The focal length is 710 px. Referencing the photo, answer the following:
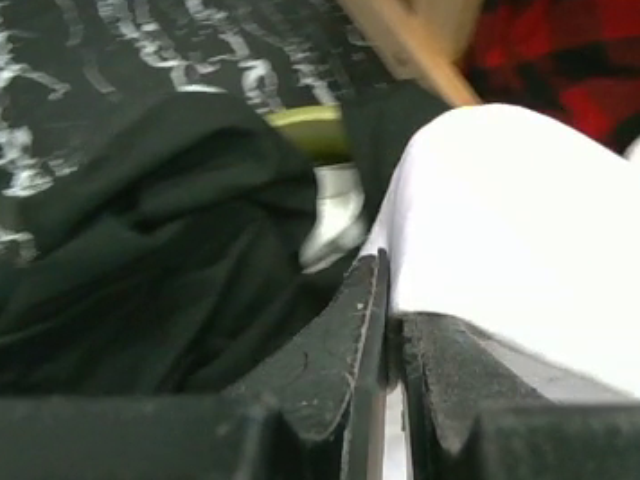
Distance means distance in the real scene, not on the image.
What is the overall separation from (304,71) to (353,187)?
22.8 cm

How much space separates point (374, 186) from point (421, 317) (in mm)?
222

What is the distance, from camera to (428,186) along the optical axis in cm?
13.0

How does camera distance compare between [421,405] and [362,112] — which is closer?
[421,405]

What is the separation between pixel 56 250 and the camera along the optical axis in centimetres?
27.3

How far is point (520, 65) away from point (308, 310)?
0.884ft

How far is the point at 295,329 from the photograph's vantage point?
30.3 centimetres

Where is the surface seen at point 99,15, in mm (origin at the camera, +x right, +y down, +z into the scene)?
(-170, -175, 557)

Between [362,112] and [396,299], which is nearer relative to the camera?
[396,299]

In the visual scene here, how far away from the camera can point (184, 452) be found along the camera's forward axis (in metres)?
0.034

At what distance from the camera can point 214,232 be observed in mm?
297

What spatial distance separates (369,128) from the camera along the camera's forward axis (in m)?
0.330

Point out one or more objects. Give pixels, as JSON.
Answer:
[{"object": "shirt", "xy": [597, 254]}]

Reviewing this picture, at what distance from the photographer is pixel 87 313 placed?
301 mm

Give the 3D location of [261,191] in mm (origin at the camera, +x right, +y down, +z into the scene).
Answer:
(-24, -21, 299)

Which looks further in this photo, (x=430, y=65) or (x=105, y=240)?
(x=430, y=65)

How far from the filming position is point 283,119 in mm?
339
